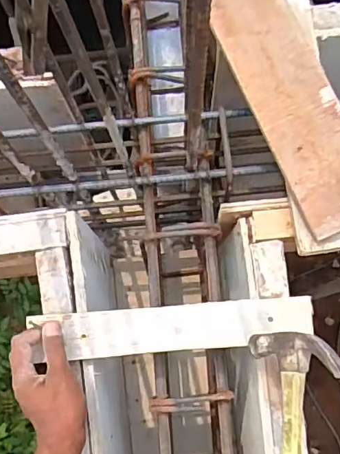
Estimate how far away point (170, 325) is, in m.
0.566
